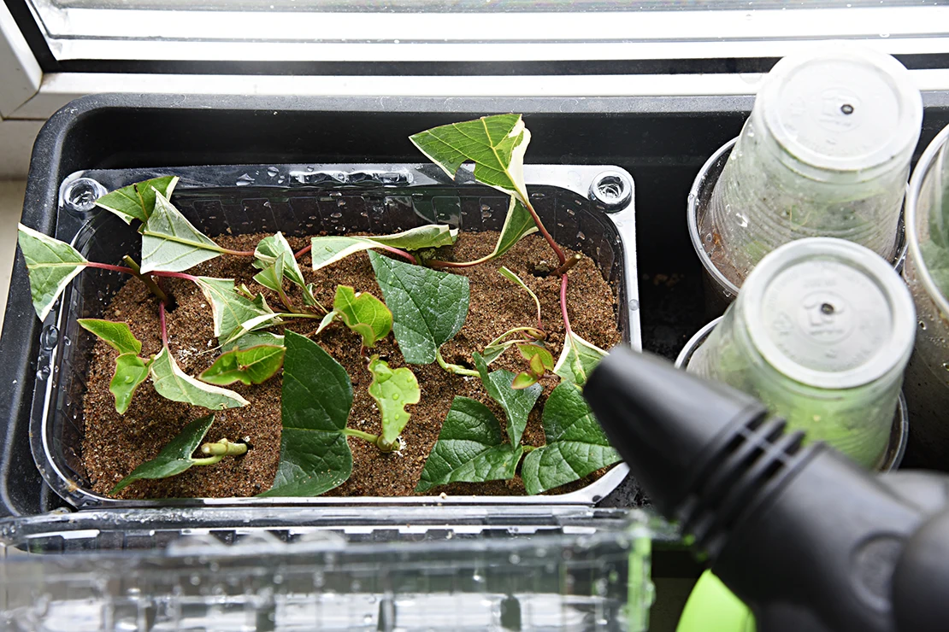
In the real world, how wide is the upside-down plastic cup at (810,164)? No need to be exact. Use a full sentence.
For the upside-down plastic cup at (810,164), the width is 3 inches.

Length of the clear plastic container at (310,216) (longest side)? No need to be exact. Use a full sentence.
Lengthwise, the clear plastic container at (310,216) comes in at around 8 inches.

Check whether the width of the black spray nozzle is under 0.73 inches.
no

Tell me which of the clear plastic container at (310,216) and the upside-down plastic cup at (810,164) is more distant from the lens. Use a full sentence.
Of the pair the clear plastic container at (310,216) and the upside-down plastic cup at (810,164), the one farther out is the clear plastic container.

